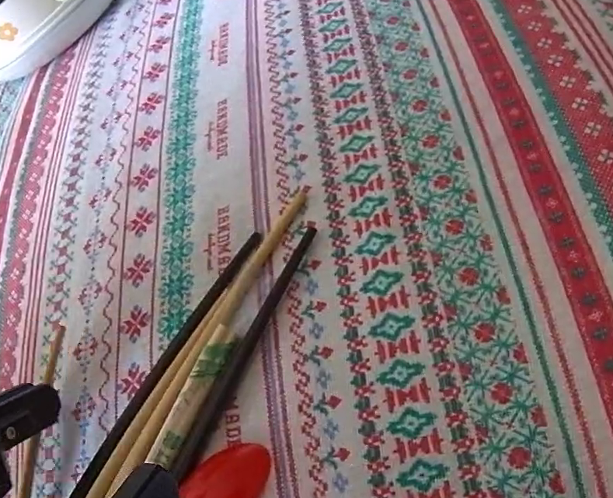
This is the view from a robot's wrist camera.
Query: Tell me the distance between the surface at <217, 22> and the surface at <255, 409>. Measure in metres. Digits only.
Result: 0.251
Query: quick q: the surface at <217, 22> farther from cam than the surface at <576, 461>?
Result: yes
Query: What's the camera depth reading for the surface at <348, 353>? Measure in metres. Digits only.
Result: 0.205
